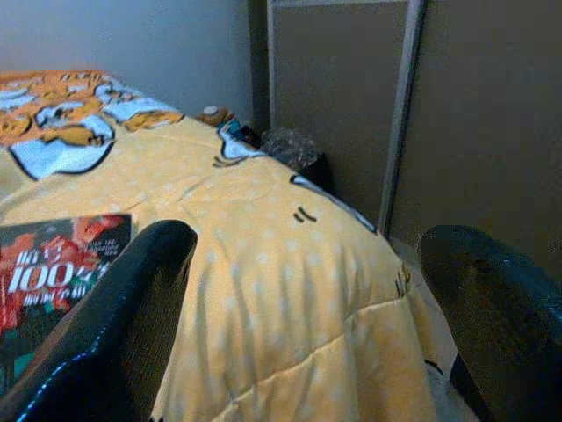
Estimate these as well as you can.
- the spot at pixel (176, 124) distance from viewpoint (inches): 24.7
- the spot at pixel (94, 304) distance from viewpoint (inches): 2.4
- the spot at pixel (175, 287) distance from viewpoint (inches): 3.5
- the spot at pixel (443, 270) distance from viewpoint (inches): 3.5
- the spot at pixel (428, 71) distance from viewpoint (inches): 37.5
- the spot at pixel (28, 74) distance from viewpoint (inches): 42.7
